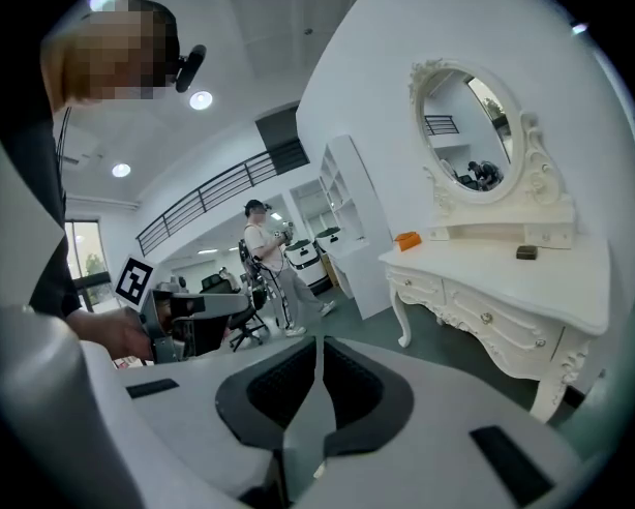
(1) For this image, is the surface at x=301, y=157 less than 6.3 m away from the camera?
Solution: yes
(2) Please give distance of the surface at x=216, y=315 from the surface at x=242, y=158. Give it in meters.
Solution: 4.37 m
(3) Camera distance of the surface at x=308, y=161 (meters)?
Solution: 3.48 m
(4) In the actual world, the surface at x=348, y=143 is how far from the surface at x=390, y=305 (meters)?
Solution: 1.75 m
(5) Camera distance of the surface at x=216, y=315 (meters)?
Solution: 0.20 m
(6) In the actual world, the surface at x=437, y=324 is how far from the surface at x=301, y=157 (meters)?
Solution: 4.03 m
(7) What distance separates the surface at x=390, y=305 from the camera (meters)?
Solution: 1.57 m
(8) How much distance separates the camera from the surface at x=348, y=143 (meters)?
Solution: 1.36 m
